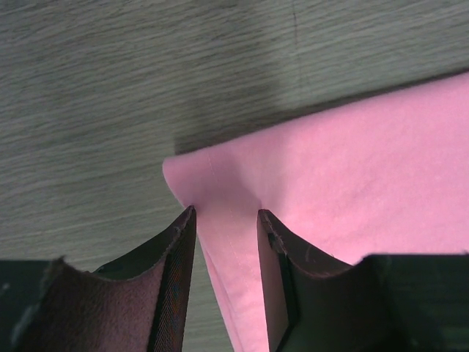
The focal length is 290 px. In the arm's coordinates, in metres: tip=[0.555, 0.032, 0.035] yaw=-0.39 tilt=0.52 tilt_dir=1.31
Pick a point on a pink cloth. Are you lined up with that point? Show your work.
Pink cloth: pixel (363, 177)
Going straight down, the gripper lands at: (230, 203)
Gap right in the image ≈ 0.070 m
Gap up in the image ≈ 0.017 m
Image right, in the arm's axes = (cos(yaw), sin(yaw)) = (cos(-0.39), sin(-0.39)) = (0.925, -0.380)
Image up, in the arm's axes = (-sin(yaw), cos(yaw)) = (0.380, 0.925)
Move = gap right × image right + gap up × image up = 0.070 × (0.925, -0.380) + 0.017 × (0.380, 0.925) = (0.071, -0.011) m
New position = tip + move = (0.555, 0.032) + (0.071, -0.011) = (0.626, 0.021) m
Distance to move = √(0.071² + (-0.011)²) = 0.072 m
Lined up (within 0.02 m)? 0.072 ≥ 0.02, so no
